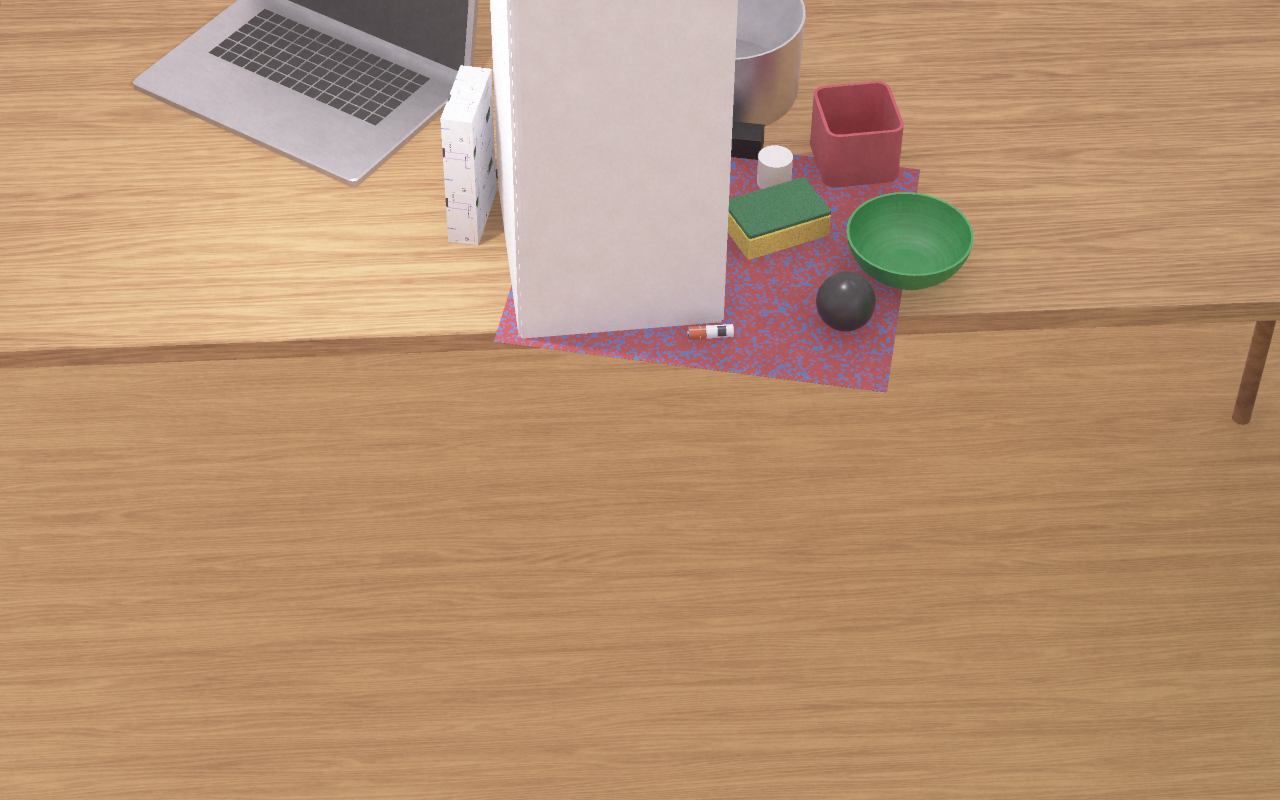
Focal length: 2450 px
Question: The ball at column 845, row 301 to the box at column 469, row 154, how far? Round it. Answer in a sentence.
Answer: The ball at column 845, row 301 and the box at column 469, row 154 are 0.5 metres apart.

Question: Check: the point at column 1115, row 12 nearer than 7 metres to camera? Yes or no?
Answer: yes

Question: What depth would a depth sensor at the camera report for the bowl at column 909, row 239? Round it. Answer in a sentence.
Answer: The depth of the bowl at column 909, row 239 is 2.8 metres.

